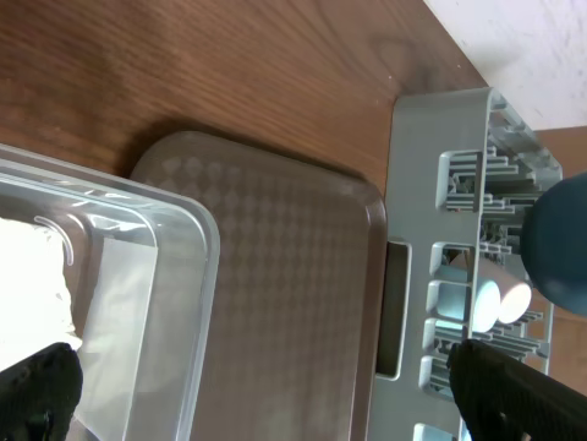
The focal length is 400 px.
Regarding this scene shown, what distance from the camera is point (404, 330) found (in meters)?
0.428

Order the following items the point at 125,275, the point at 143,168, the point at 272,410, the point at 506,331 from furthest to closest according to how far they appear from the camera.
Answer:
the point at 506,331, the point at 272,410, the point at 143,168, the point at 125,275

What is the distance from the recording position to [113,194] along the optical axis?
13.2 centimetres

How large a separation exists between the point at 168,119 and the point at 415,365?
13.48 inches

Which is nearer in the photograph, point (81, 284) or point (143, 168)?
point (81, 284)

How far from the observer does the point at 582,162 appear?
2.925 ft

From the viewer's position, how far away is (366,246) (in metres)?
0.433

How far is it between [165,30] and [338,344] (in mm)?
316

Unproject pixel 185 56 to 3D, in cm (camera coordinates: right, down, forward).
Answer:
(-7.1, -10.7, 25.5)

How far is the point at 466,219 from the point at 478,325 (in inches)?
4.34

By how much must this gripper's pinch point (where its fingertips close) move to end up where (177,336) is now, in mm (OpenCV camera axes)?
(-39, 14, 66)

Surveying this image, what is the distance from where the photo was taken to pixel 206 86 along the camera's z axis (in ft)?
0.881

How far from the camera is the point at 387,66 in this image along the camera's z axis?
0.459 meters

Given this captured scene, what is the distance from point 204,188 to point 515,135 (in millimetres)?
451

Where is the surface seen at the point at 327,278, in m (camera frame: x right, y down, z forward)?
(0.031, 0.055, 0.383)

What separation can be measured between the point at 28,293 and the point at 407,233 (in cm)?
36.6

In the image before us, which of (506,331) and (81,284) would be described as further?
(506,331)

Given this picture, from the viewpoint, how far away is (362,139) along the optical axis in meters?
0.427

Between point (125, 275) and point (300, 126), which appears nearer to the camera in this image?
point (125, 275)

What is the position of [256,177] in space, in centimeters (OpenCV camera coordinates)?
(-2.9, -3.3, 30.4)

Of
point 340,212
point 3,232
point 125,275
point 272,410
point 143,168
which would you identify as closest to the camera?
point 3,232

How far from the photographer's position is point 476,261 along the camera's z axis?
1.312ft

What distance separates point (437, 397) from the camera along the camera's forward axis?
1.333ft

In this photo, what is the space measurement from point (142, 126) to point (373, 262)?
0.951 ft

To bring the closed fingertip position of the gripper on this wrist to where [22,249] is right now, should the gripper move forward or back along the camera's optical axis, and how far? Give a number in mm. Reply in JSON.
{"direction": "forward", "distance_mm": 70}

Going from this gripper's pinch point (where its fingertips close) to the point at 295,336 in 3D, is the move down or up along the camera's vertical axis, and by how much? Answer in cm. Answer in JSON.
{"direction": "down", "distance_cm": 6.8}

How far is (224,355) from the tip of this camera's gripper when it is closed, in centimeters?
21.0
